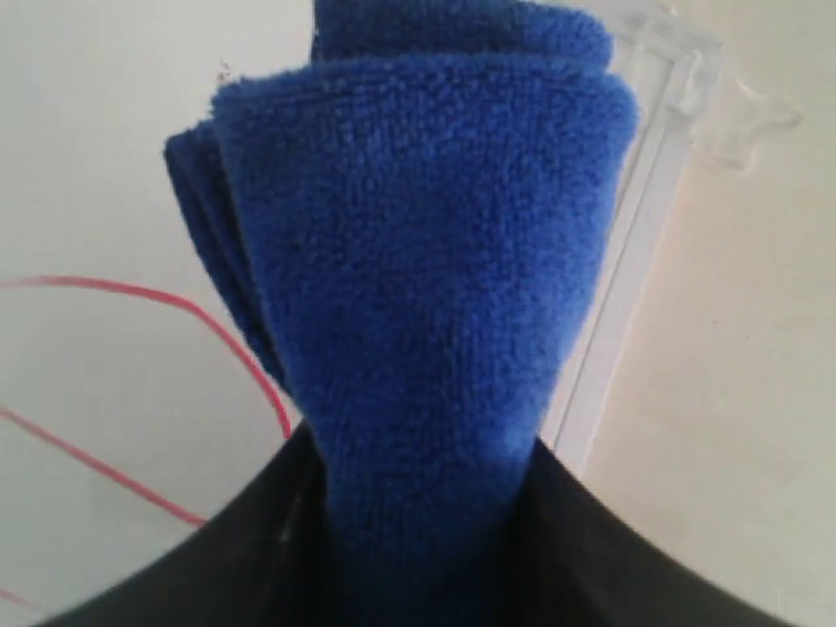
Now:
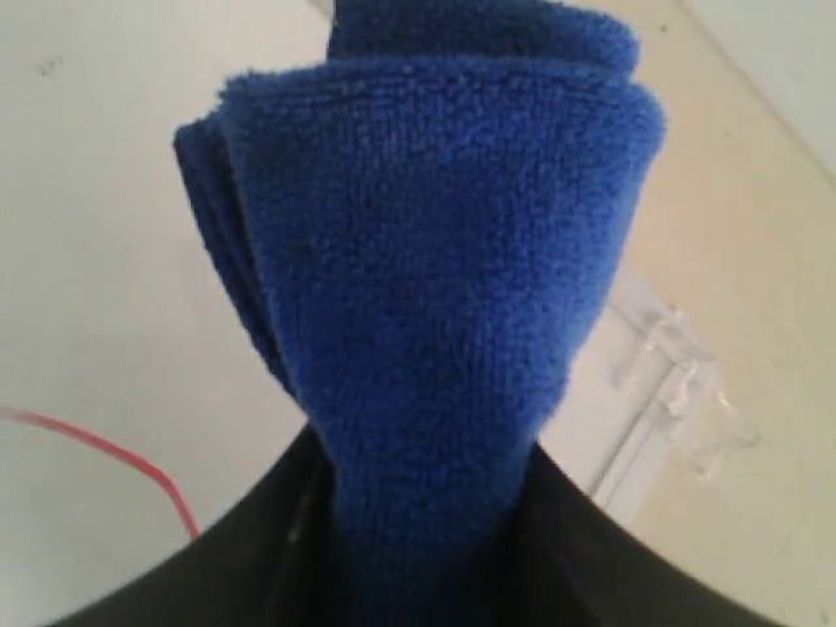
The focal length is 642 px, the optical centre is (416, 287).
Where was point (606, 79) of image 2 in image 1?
moved
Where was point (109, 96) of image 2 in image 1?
out of view
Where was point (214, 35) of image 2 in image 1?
out of view
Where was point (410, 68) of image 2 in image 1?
moved
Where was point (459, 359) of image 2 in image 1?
moved
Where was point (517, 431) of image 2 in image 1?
on the gripper
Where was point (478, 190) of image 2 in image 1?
moved
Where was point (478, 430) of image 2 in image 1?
moved
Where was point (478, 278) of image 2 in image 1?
moved
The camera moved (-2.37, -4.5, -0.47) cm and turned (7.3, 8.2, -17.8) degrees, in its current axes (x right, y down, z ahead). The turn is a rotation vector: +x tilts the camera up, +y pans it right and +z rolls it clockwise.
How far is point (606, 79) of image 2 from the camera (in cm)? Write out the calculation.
Same point in image 1: it moved, so can't triangulate
Estimated depth ≈ 7.8 cm
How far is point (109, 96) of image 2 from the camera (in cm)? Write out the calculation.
Same point in image 1: out of view, so can't triangulate
Estimated depth ≈ 16.2 cm
